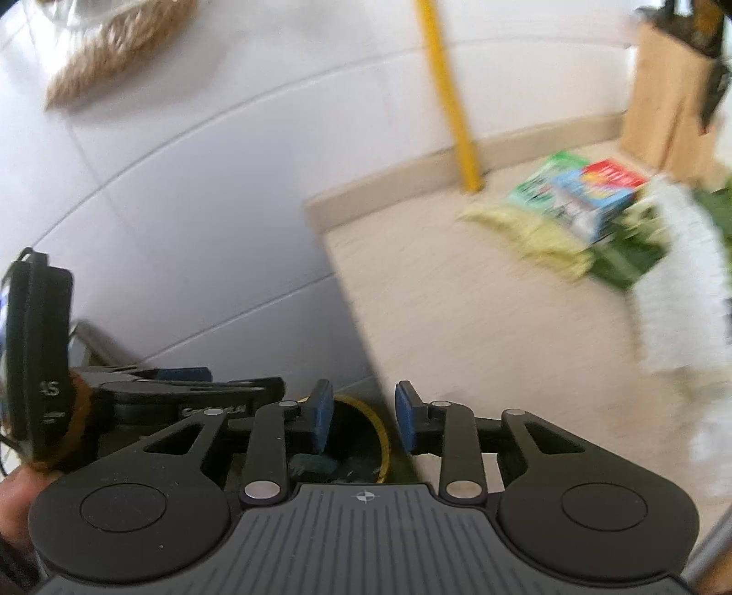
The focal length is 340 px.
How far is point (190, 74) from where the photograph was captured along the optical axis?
25.0cm

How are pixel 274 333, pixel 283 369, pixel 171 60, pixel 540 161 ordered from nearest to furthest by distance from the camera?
pixel 171 60, pixel 540 161, pixel 274 333, pixel 283 369

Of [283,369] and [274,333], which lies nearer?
[274,333]

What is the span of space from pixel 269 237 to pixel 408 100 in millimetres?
237

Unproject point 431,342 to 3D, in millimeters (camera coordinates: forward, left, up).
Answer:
(258, -50, -26)

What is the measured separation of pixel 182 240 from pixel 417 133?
31.4 centimetres

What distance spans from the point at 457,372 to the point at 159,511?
216 mm

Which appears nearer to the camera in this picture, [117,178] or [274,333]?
[117,178]

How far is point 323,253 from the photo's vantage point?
444 mm

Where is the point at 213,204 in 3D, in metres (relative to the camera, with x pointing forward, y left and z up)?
(0.357, 0.179, 0.121)

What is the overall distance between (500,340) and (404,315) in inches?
3.27

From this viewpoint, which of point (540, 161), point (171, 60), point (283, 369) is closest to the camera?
point (171, 60)

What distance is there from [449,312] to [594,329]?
12.0 cm

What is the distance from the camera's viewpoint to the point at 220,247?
1.293ft

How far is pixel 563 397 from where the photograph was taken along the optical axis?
0.641 feet

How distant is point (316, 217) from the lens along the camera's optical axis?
396mm

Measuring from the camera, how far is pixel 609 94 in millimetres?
369

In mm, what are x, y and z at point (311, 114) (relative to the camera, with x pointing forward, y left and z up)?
(322, 59, 209)

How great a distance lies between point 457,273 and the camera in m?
0.299

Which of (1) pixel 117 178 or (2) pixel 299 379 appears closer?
(1) pixel 117 178

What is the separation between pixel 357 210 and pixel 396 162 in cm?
7.7

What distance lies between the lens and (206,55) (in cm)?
24.2

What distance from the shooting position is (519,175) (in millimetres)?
384
